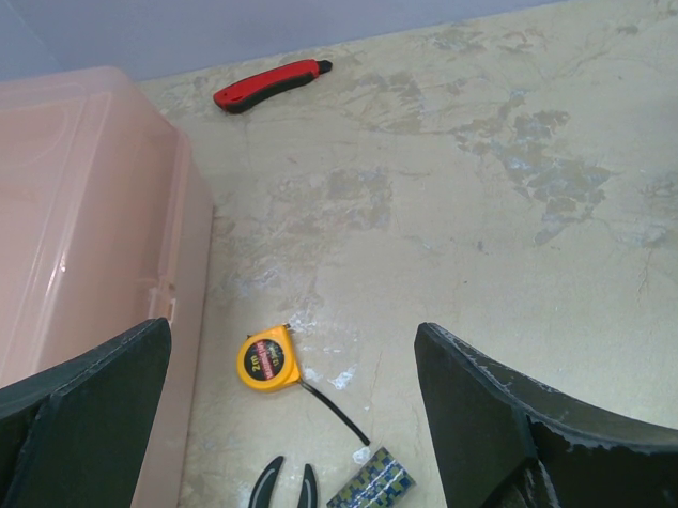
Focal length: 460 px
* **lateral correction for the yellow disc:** left
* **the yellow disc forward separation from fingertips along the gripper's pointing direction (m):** 0.14
